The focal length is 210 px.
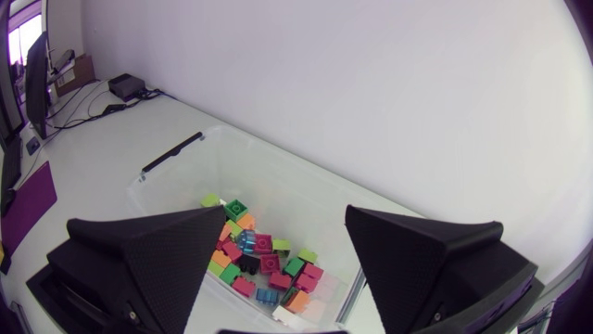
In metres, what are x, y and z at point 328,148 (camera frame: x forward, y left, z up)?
(0.530, -0.102, 0.019)

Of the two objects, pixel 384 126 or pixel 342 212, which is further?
pixel 384 126

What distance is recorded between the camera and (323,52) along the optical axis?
0.40m

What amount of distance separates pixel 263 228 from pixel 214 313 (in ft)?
0.60

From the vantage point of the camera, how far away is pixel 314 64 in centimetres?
42.7

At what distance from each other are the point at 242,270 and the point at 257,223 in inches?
3.89

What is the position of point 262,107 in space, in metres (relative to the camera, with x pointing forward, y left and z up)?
(0.558, 0.069, 0.133)

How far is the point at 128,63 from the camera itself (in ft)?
2.60

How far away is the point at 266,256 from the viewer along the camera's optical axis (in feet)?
1.07

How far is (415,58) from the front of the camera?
317 millimetres

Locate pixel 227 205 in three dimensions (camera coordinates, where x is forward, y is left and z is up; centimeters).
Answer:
(36.2, 10.9, -8.8)

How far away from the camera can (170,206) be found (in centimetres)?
27.4

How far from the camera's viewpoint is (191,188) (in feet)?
1.01

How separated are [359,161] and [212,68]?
49.5cm

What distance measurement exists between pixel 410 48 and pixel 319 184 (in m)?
0.31

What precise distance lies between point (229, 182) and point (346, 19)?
38.1 centimetres

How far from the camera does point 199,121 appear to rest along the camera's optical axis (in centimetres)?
63.0

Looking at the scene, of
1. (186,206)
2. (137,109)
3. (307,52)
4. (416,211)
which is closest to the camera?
(186,206)

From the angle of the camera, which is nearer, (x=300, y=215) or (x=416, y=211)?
(x=300, y=215)

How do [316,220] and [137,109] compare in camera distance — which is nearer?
[316,220]

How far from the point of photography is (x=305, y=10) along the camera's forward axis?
0.36 metres

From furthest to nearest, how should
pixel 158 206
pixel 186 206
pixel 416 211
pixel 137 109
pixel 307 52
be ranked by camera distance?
pixel 137 109, pixel 416 211, pixel 307 52, pixel 186 206, pixel 158 206

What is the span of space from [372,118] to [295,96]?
0.19 metres
